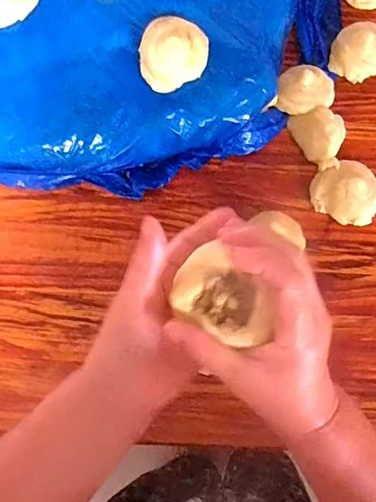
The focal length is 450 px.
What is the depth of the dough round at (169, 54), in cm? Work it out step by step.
Endpoints: (169, 15), (169, 93)
True span ≈ 8.9 cm
Span in the image = 93 - 15 = 78 px
Distance from the camera = focal length * true span / span in the image = 450 * 8.9 / 78 = 51.3 cm
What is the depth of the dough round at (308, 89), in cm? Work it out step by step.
Endpoints: (276, 95), (335, 95)
True span ≈ 7.8 cm
Span in the image = 335 - 276 = 59 px
Distance from the camera = focal length * true span / span in the image = 450 * 7.8 / 59 = 59.5 cm
